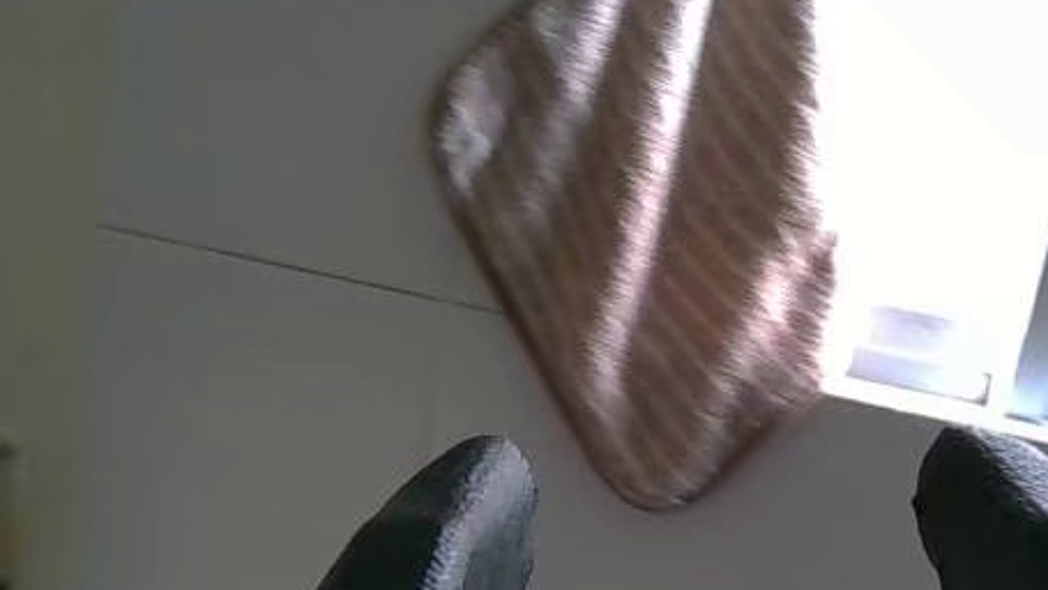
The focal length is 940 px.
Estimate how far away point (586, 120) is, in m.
0.39
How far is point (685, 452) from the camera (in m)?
0.38
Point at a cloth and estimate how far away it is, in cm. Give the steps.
Position in the image: (627, 134)
Opposite edges: (447, 199), (817, 172)
Apparent size = √((817 - 447)² + (199 - 172)²) = 371 px
Actual size ≈ 15.8 cm
Distance = focal length · actual size / apparent size = 940 · 15.8 / 371 = 40.0 cm
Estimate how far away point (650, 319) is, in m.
0.39
